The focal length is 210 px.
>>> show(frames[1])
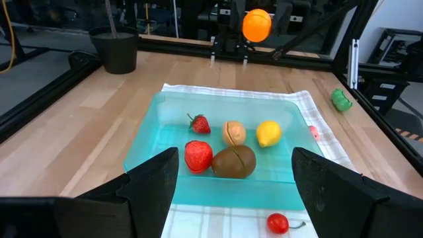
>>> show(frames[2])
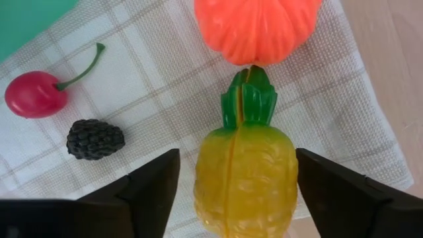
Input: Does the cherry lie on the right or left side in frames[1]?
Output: right
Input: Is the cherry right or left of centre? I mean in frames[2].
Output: left
